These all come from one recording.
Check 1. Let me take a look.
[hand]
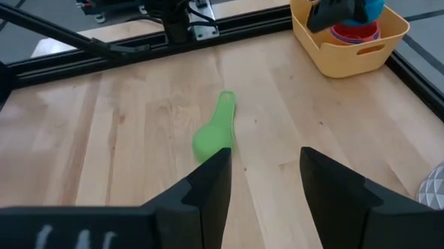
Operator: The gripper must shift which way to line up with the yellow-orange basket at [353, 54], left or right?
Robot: right
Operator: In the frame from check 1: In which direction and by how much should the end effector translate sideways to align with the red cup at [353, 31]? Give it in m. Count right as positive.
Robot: 0.178
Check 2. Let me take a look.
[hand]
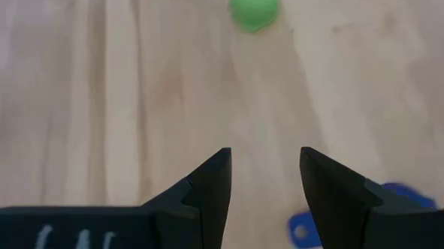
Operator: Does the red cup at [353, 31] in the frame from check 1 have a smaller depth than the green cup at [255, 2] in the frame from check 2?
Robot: No.
